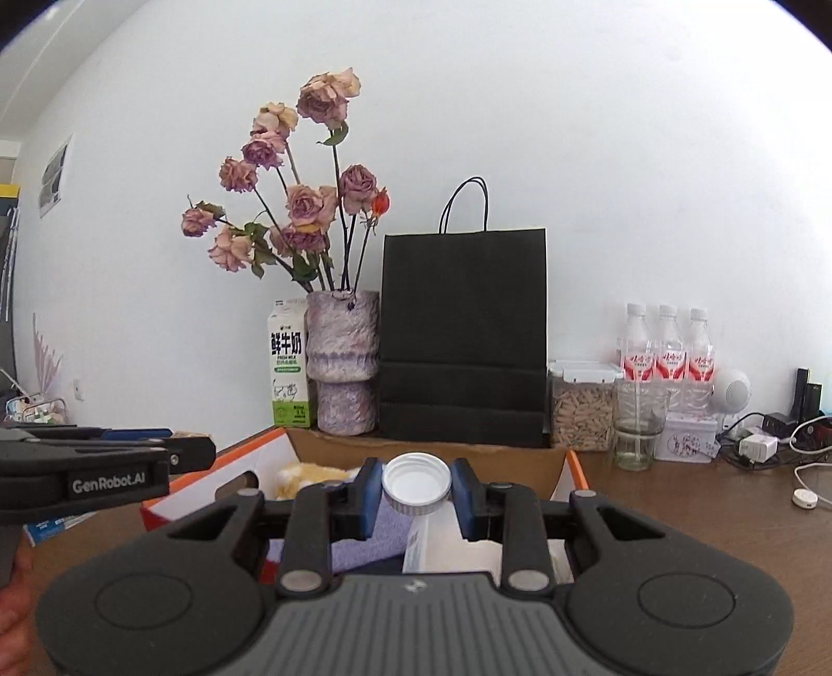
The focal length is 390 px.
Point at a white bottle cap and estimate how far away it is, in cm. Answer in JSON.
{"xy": [414, 480], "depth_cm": 12.9}
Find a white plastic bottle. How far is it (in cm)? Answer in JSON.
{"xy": [671, 355], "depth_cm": 53.1}
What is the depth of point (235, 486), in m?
0.342
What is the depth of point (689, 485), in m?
0.395
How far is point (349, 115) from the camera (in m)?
0.654
